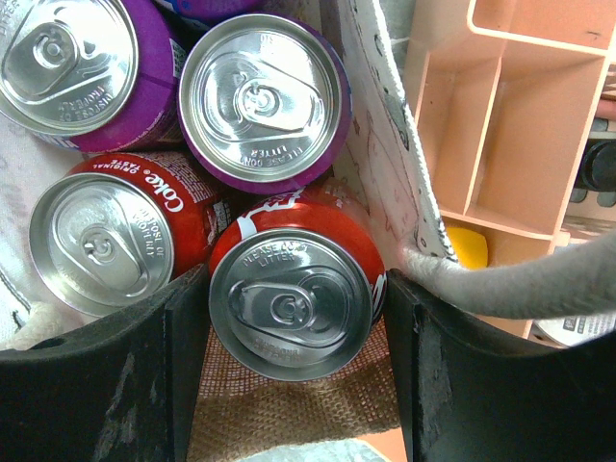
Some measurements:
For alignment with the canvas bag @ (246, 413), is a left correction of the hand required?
Yes.
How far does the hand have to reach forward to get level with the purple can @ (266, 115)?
Roughly 2.8 centimetres.
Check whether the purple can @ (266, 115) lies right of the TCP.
No.
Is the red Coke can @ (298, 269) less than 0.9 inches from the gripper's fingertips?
No.
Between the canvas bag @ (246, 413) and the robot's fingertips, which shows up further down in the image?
The canvas bag @ (246, 413).
